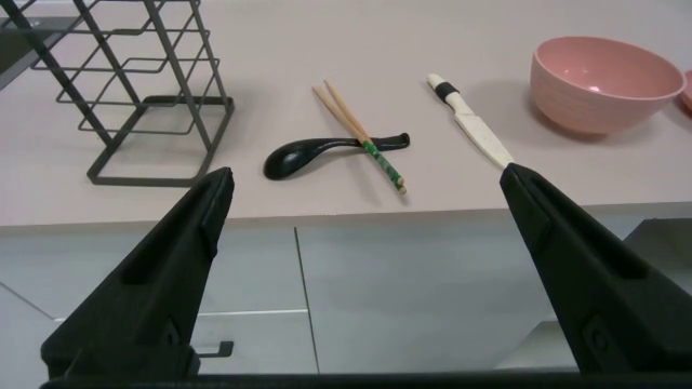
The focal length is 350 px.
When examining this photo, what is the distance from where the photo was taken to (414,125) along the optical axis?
0.43 metres

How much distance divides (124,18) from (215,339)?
1.991 feet

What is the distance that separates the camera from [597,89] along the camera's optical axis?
1.480ft

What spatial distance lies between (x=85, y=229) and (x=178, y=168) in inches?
4.03

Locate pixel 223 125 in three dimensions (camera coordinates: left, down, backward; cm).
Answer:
(14.3, -8.9, -42.2)

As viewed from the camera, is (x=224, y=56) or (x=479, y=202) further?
(x=224, y=56)

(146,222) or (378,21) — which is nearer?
(146,222)

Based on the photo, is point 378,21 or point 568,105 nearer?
point 568,105

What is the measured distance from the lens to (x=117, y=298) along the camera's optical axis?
75mm

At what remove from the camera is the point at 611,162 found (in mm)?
389

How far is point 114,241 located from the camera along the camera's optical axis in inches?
14.43

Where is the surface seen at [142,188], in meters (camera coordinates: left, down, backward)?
(0.204, -0.013, -0.361)

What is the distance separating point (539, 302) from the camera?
1.739 ft

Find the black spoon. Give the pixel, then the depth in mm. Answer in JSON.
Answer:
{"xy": [314, 155], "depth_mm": 366}

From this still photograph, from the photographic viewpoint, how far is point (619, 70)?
1.436 feet

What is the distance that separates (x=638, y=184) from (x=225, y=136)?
1.479 ft

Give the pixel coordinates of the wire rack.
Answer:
(142, 97)

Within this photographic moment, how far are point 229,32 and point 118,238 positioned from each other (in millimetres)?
427

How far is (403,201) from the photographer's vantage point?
0.35 metres
